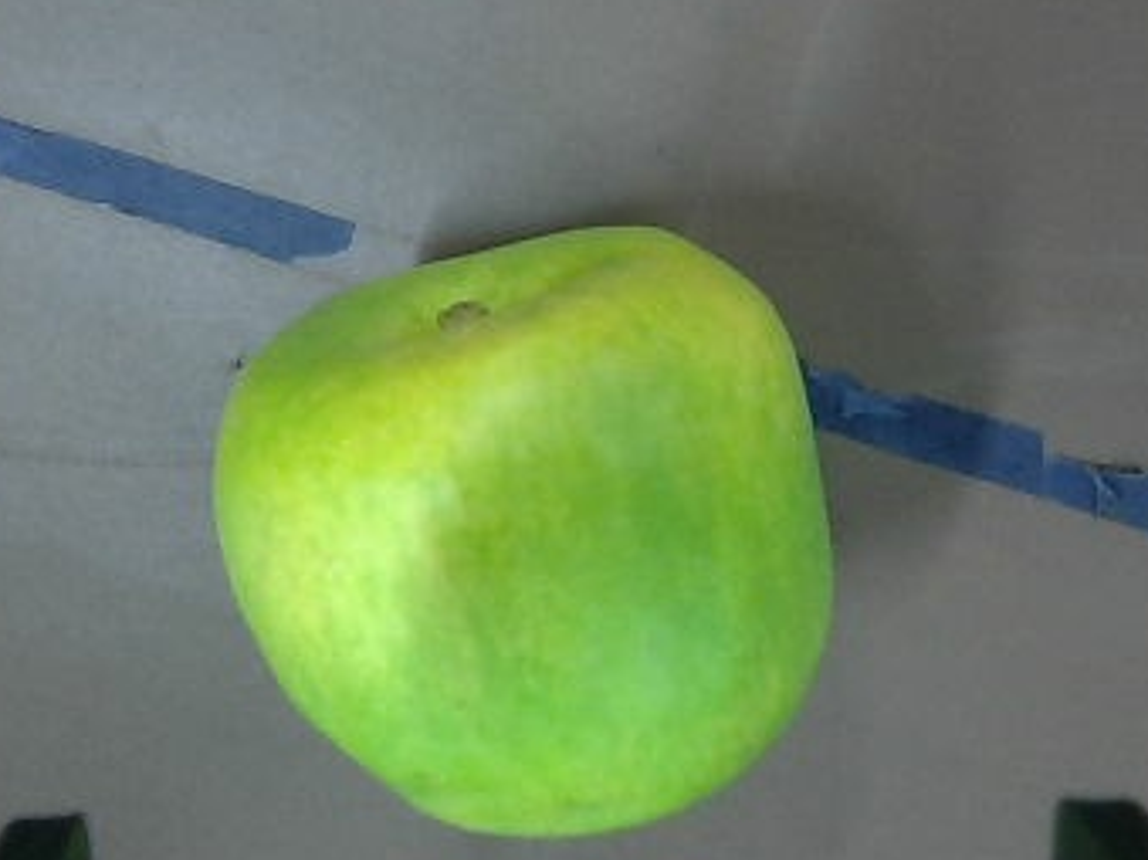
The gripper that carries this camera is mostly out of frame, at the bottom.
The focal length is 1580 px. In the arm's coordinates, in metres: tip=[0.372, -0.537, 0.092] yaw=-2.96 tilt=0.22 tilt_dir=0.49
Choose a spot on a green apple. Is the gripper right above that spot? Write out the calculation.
Green apple: pixel (526, 540)
Spot straight below the gripper: (594, 728)
Offset right in the picture ~ -0.008 m
Offset up in the picture ~ 0.023 m
Picture right, in the arm's axes = (cos(yaw), sin(yaw)) = (cos(-2.96), sin(-2.96)) = (-0.984, -0.181)
Picture up, in the arm's axes = (-sin(yaw), cos(yaw)) = (0.181, -0.984)
Move = offset right * picture right + offset up * picture up = -0.008 * (-0.984, -0.181) + 0.023 * (0.181, -0.984) = (0.012, -0.021) m
Goal = tip + move = (0.372, -0.537) + (0.012, -0.021) = (0.384, -0.558) m
Length of the move = sqrt(0.012**2 + (-0.021)**2) = 0.024 m
Lined up (within 0.02 m)? 0.024 >= 0.02, so no
